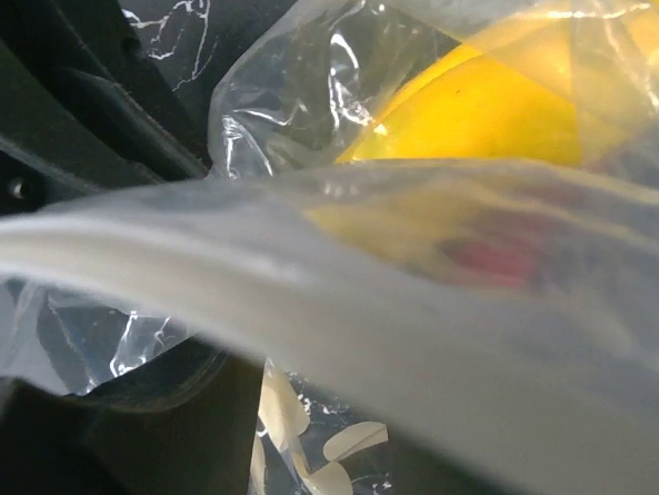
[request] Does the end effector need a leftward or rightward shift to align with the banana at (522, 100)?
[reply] Right.
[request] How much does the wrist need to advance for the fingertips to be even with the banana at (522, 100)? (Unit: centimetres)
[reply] Approximately 3.6 cm.
